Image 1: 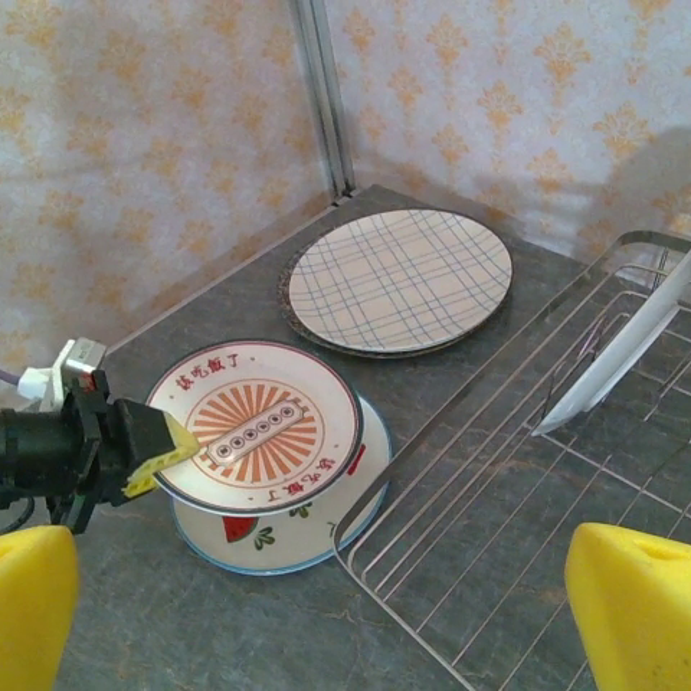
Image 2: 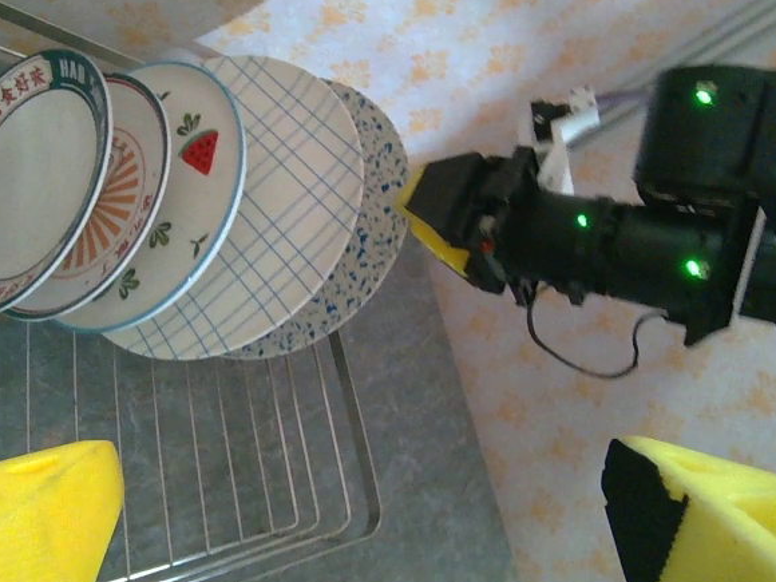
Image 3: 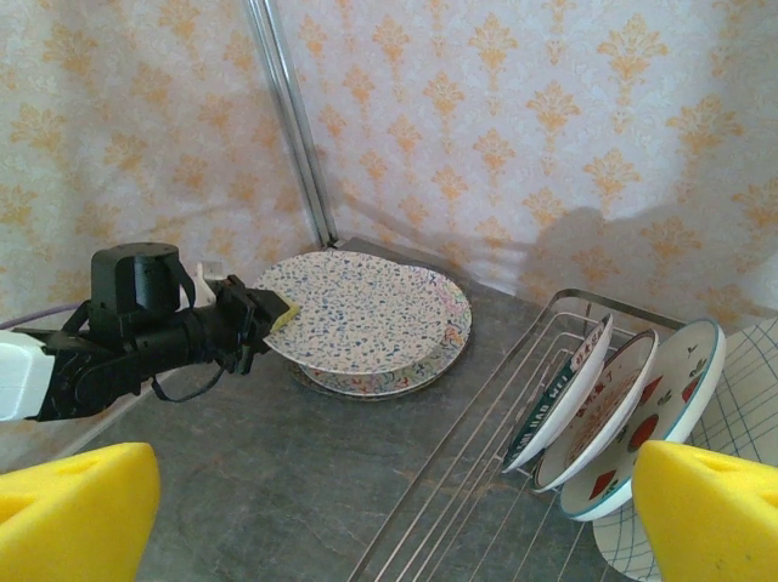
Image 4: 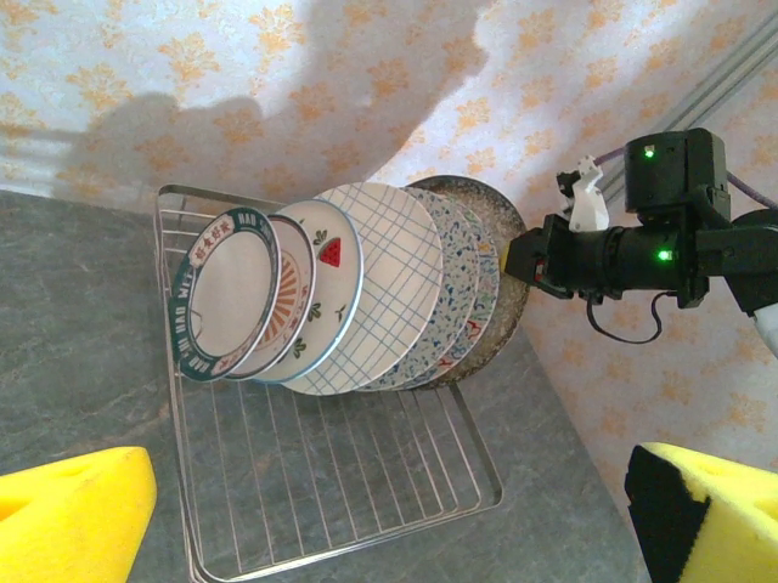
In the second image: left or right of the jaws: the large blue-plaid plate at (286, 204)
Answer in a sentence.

The answer is left.

